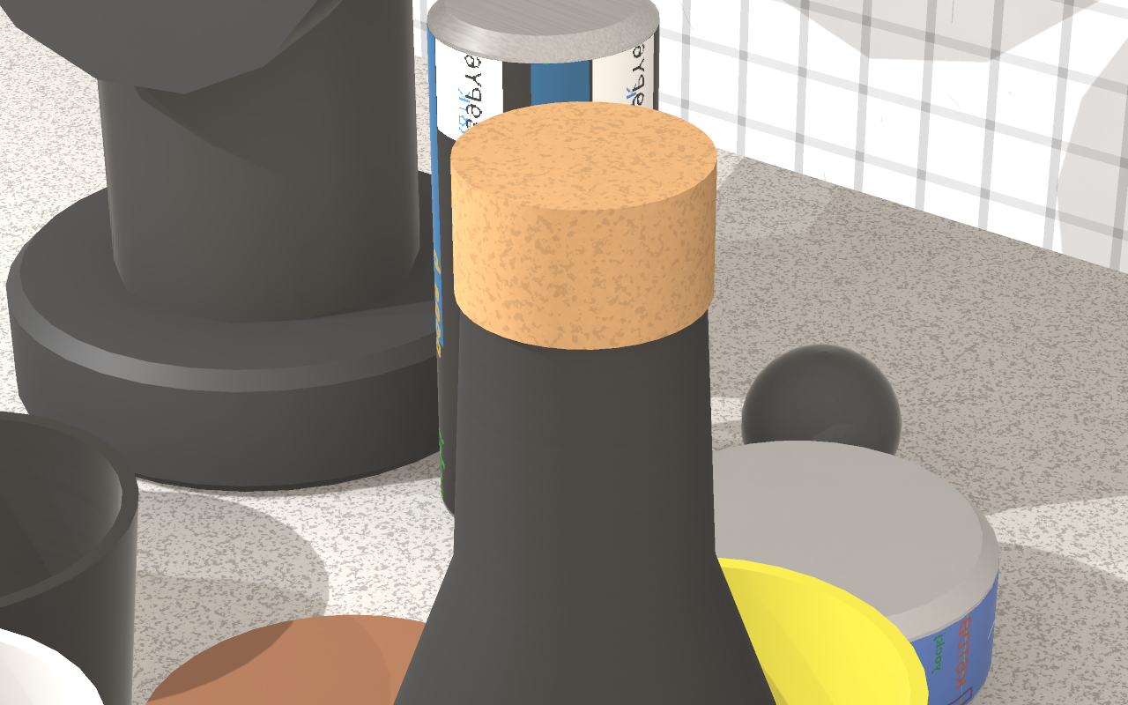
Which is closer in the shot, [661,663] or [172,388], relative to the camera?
[661,663]

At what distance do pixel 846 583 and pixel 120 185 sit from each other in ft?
0.740

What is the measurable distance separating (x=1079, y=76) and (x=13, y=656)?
23.31 inches

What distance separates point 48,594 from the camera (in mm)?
465

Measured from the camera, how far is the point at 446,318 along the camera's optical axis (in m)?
0.646

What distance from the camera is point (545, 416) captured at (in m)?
0.307

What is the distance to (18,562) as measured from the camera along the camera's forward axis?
52.8 centimetres

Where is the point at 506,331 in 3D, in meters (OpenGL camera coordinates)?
(-0.006, 0.002, -0.304)

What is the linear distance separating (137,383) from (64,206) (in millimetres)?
178

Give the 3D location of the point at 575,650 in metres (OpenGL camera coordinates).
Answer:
(0.001, -0.035, -0.319)

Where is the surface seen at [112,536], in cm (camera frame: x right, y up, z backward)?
(-7.9, -3.2, -48.0)

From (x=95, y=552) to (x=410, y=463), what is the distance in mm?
229

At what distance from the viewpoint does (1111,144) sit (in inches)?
37.35

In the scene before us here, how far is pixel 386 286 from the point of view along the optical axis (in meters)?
0.711

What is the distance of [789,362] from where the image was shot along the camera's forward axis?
2.196 feet

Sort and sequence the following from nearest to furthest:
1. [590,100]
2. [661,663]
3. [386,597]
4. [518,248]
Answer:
[518,248] < [661,663] < [590,100] < [386,597]

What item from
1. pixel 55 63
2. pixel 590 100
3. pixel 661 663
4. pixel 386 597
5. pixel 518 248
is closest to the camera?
pixel 518 248

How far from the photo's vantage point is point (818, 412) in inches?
25.95

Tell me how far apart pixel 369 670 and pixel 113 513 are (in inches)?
4.88

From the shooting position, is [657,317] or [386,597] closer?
[657,317]

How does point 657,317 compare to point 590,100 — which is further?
point 590,100

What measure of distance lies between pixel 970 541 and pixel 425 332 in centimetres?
16.0

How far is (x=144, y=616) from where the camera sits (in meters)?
0.640
